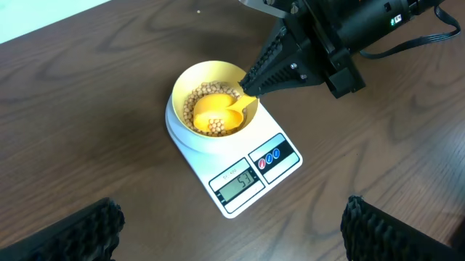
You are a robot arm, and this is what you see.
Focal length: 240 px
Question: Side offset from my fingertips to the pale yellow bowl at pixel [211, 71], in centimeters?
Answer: Close to 3.4 cm to the left.

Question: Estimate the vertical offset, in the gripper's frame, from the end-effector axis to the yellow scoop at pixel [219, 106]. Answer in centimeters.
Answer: The gripper should go 2.6 cm down.

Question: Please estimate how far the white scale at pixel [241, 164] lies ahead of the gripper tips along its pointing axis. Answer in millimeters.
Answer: That'd be 226 mm.

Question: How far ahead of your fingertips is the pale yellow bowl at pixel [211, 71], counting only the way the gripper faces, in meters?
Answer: It's 0.279 m.

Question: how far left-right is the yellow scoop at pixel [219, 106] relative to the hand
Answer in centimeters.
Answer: Probably 1.8 cm to the left.

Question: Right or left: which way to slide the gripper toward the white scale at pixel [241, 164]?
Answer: Right for the white scale at pixel [241, 164].

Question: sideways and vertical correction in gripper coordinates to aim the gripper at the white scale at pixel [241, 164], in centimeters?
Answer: It's 1.1 cm to the right and 12.9 cm down.

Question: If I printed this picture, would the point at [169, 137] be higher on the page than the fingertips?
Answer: Yes.

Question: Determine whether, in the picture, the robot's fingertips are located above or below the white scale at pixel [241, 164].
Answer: The robot's fingertips appear below the white scale at pixel [241, 164] in the picture.

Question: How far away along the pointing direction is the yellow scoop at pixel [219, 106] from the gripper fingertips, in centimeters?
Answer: About 19.6 cm.

